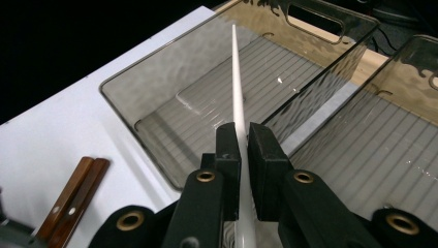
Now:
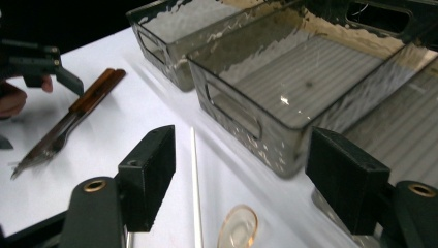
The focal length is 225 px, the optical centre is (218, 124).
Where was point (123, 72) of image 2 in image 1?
[106, 162]
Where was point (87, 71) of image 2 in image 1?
[54, 152]
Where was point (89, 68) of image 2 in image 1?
[57, 146]
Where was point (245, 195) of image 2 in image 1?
out of view
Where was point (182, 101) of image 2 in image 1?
hidden
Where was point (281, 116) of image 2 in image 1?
out of view
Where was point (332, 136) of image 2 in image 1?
on the gripper
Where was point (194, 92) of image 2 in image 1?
hidden
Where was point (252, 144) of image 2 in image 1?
out of view
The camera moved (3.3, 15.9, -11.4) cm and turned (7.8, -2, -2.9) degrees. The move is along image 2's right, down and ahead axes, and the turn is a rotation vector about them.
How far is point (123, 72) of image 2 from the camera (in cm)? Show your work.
Match in image 1: (106, 162)
Lens distortion: small
Without the rotation = (106, 162) rotated by (-7.8, 2, 2.9) degrees = (110, 188)
Parallax in y = 188 − 72 = 116 px
Pixels from centre = 188 − 124 = 64 px
Depth = (focal length × move down − pixels from centre × move ahead) / parallax = (225 × 15.9 − 64 × (-11.4)) / 116 = (3577.5 − (-729.6)) / 116 = 4307.1 / 116 = 37.1 cm
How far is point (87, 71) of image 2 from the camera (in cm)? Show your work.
Match in image 1: (54, 152)
Lens distortion: small
Without the rotation = (54, 152) rotated by (-7.8, 2, 2.9) degrees = (60, 174)
Parallax in y = 174 − 71 = 103 px
Pixels from centre = 174 − 124 = 50 px
Depth = (focal length × move down − pixels from centre × move ahead) / parallax = (225 × 15.9 − 50 × (-11.4)) / 103 = (3577.5 − (-570)) / 103 = 4147.5 / 103 = 40.3 cm
